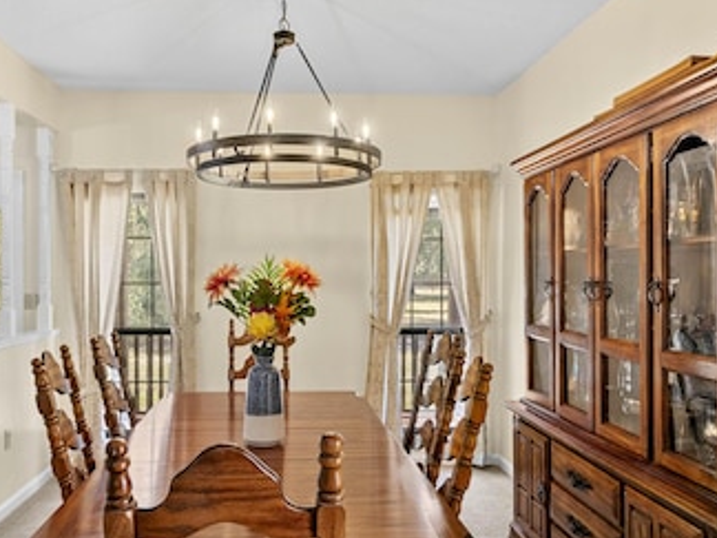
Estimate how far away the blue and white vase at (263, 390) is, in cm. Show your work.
Opposite edges: (263, 345), (263, 447)
Real size ~ 38.3 cm
Apparent size = 447 - 345 = 102 px
Focal length ~ 740 px
Depth = focal length * real size / apparent size = 740 * 38.3 / 102 = 277.9 cm
